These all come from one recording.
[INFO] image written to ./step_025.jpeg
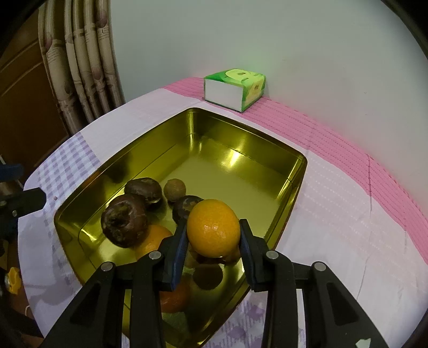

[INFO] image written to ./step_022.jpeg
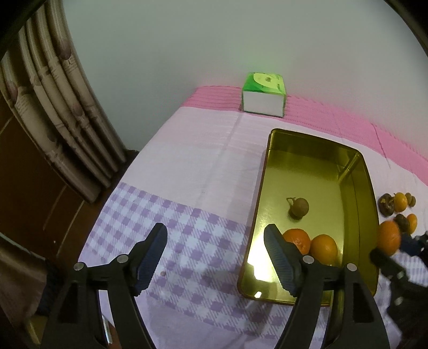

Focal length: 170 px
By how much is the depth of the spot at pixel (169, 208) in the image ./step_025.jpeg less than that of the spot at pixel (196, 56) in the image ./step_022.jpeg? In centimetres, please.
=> 21.0
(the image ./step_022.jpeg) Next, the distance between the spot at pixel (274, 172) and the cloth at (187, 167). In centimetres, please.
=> 14.4
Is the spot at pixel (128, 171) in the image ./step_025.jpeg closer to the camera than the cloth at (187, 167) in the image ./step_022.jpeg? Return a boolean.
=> true
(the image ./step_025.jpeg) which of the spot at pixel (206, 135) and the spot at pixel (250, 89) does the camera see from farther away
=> spot at pixel (250, 89)
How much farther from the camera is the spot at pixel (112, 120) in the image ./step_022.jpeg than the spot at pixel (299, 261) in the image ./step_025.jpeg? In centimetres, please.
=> 65.3
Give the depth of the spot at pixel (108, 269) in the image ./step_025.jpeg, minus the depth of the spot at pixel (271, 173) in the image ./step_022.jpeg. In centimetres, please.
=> -18.7
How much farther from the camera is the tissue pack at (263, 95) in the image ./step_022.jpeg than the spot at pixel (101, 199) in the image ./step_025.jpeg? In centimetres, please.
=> 13.9
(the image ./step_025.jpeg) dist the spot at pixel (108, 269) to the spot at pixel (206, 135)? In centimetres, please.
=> 22.3
